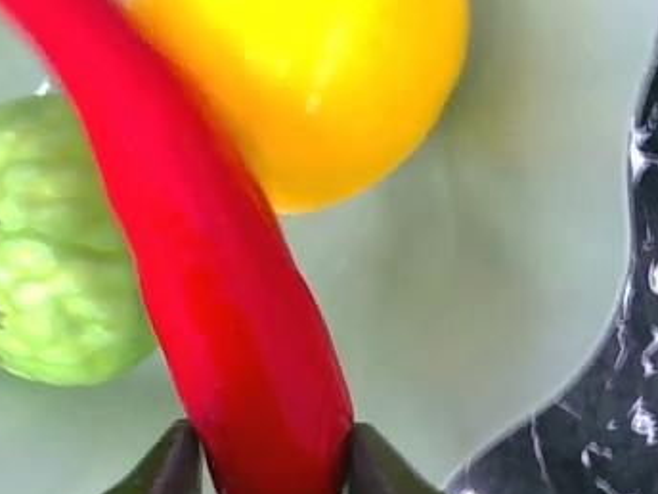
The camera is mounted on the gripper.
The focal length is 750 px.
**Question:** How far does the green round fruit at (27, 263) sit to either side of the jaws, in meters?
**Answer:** Maybe 0.056 m left.

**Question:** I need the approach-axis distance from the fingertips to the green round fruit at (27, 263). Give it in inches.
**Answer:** Around 1.7 in to go.

